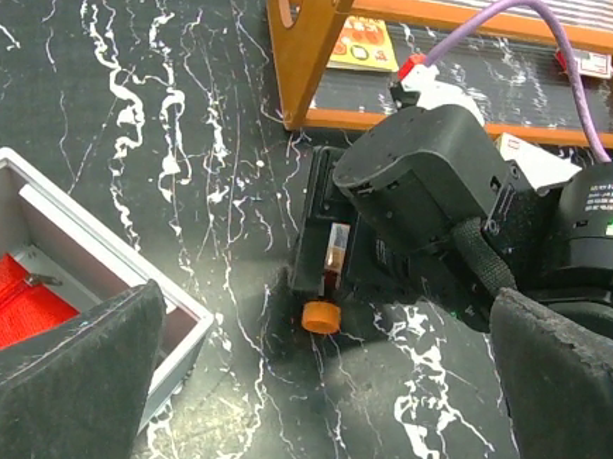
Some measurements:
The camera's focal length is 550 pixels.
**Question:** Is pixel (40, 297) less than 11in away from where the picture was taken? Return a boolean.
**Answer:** false

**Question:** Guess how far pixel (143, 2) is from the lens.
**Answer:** Somewhere near 22.2in.

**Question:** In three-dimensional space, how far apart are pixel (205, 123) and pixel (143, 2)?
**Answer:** roughly 6.2in

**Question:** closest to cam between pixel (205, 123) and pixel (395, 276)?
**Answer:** Looks like pixel (395, 276).

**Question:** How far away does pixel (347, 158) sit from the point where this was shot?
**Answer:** It's about 10.9in away.

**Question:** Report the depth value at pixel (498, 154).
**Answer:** The camera is 10.1in from pixel (498, 154).

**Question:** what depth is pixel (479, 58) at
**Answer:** About 26.4in from the camera.

